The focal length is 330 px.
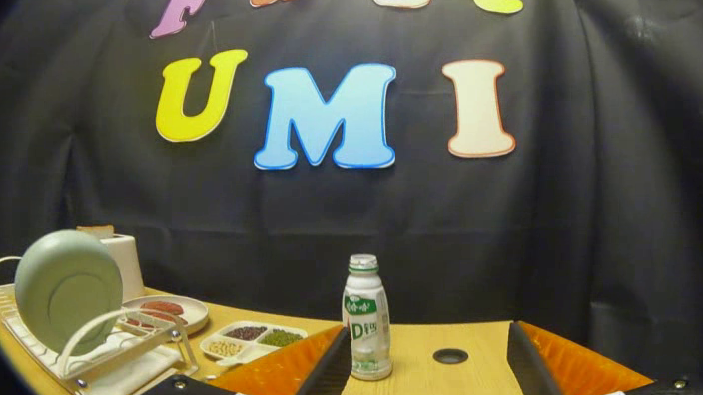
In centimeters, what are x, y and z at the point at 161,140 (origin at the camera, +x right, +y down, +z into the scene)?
(-56.9, -18.4, 82.4)

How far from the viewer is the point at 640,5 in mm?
426

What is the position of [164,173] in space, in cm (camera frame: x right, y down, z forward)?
(-54.0, -7.7, 81.6)

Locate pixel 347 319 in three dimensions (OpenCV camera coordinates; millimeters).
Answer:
(-13, 177, 393)

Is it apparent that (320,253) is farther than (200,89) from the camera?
No

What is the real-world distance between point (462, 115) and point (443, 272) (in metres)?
0.43

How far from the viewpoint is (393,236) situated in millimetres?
733

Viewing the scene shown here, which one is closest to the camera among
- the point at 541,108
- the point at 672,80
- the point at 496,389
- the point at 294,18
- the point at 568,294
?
the point at 496,389

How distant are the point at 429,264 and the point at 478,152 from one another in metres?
0.32

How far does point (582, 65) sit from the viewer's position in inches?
25.43

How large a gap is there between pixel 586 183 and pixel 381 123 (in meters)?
0.52

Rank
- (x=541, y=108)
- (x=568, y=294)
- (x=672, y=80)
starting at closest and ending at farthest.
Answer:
(x=672, y=80) → (x=568, y=294) → (x=541, y=108)

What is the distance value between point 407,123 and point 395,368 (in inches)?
23.37

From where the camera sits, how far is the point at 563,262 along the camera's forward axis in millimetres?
642

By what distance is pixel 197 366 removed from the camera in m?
0.38

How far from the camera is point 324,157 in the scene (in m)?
0.77

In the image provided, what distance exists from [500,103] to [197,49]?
906 mm

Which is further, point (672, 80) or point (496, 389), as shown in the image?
point (672, 80)

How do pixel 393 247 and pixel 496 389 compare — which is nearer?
pixel 496 389

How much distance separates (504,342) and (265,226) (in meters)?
0.59

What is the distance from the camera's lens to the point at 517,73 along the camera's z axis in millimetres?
708

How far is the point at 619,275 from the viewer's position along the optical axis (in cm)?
52.1

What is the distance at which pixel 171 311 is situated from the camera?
57.4cm
